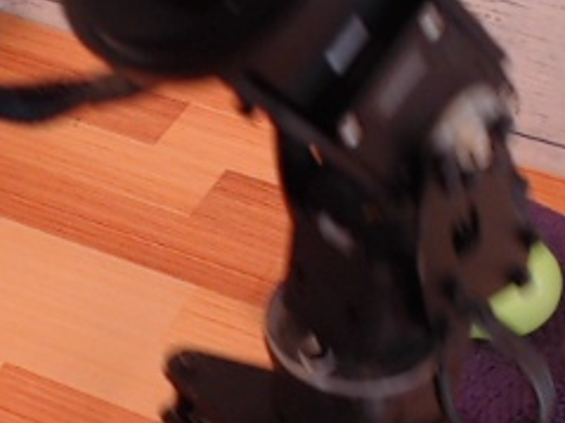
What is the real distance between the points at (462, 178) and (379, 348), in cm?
5.0
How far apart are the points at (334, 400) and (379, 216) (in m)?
0.042
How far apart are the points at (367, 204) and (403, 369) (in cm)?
3.9
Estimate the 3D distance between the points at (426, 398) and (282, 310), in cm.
4.7
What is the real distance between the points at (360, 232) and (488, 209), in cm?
2.6
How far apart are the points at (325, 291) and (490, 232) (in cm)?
3.8
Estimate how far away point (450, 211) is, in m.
0.273
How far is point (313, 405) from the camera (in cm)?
32.9
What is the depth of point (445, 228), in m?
0.276
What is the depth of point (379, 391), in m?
0.309
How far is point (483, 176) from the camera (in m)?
0.273
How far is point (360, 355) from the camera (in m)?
0.306
